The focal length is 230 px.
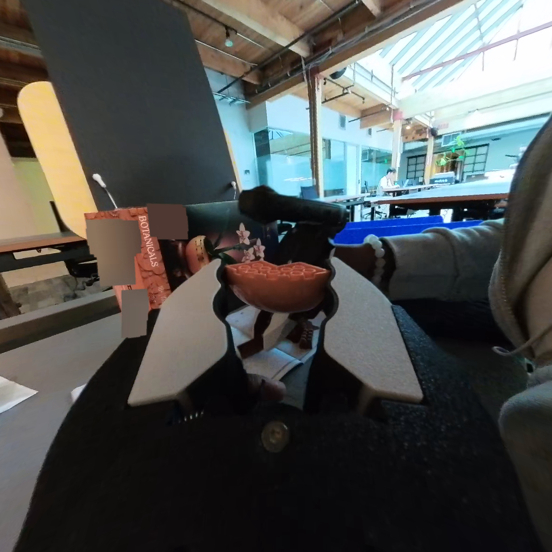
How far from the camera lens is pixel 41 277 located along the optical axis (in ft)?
11.309

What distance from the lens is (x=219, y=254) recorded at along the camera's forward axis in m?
0.381

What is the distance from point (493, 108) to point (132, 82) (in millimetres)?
7054

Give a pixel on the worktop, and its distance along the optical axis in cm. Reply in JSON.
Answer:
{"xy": [44, 358], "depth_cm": 32.8}

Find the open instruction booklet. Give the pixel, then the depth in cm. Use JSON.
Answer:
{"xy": [268, 361], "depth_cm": 27.3}

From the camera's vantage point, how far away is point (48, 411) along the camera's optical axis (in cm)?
23.6

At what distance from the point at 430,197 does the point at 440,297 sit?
163.5cm

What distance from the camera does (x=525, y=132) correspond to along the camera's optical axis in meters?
4.646

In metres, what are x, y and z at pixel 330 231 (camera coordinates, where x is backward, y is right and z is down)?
(-0.245, 0.058, -0.047)

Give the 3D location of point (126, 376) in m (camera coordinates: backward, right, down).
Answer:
(-0.066, -0.043, 0.029)

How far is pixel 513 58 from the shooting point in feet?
13.466

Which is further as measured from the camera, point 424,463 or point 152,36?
point 152,36

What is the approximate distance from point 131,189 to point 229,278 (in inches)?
14.95

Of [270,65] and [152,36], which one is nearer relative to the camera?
[152,36]

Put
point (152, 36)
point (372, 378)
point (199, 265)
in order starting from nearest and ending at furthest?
1. point (372, 378)
2. point (199, 265)
3. point (152, 36)

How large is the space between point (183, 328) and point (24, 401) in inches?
12.49

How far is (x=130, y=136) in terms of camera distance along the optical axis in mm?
397

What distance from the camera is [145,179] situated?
0.407 metres

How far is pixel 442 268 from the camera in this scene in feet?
0.851
